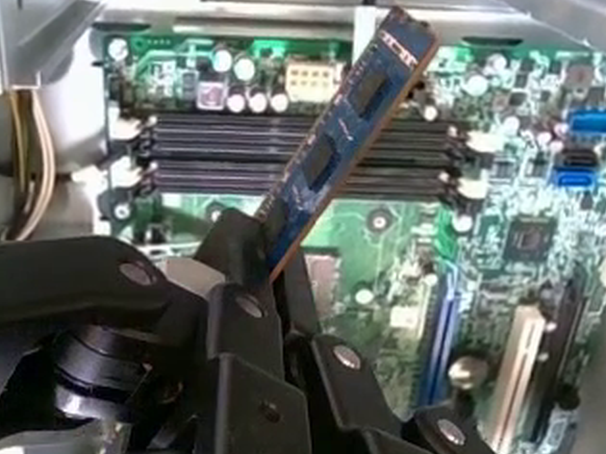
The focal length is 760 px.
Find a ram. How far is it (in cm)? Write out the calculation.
Pixel: (347, 114)
Edge pixels: (265, 256), (416, 24)
Apparent span = sqrt((416 - 265)**2 + (256 - 24)**2) = 277 px
Real span ~ 5.0 cm
Distance from the camera = focal length * real span / apparent span = 760 * 5.0 / 277 = 13.7 cm
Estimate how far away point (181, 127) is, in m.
0.325
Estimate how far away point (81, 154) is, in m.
0.344
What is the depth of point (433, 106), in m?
0.317
